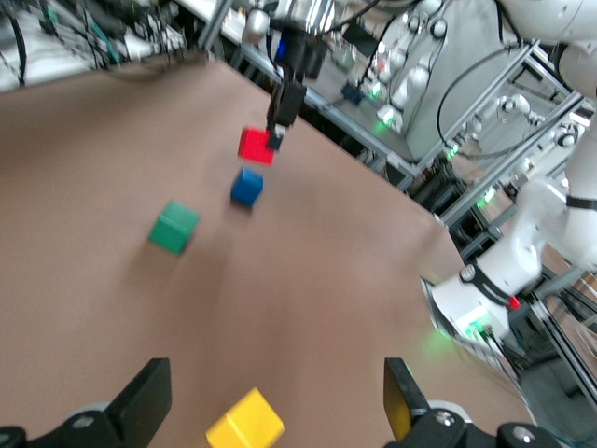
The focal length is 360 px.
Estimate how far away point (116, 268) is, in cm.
46.3
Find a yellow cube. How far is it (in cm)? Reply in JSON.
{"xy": [252, 425], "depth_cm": 37.7}
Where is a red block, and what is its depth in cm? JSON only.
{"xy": [254, 149], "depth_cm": 64.7}
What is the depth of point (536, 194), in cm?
80.8
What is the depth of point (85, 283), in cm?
42.3
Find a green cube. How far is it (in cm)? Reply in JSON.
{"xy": [177, 221], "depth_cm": 52.0}
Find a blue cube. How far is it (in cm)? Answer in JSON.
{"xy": [247, 187], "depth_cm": 73.0}
